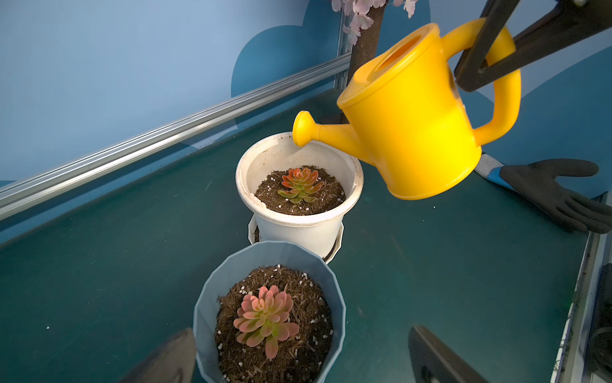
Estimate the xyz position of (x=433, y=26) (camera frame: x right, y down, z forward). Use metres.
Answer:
(0.097, -0.117, 0.177)

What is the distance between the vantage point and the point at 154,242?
370mm

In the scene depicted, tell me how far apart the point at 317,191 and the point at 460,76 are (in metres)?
0.202

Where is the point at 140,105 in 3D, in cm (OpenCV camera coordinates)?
(-32.1, -15.5, 43.2)

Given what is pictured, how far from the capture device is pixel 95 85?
1.226 ft

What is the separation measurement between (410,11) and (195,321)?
0.542 meters

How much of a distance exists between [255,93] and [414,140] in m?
0.475

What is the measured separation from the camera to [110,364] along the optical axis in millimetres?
260

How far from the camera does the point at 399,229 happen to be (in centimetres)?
40.6

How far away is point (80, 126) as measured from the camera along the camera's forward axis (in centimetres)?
38.1

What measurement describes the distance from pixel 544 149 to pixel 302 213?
0.580 meters

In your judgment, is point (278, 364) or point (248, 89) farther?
point (248, 89)

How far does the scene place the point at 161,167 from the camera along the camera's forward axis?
48.8 cm

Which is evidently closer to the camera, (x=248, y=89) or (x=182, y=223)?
(x=182, y=223)

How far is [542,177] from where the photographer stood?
0.456 meters

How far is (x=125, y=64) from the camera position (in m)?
0.390

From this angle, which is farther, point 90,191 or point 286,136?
point 90,191

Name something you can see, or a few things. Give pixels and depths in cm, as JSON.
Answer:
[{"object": "spout", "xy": [304, 128], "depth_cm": 27.1}, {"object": "red-green succulent", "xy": [299, 184], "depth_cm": 31.0}, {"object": "grey-blue faceted pot", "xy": [209, 299], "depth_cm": 21.0}]
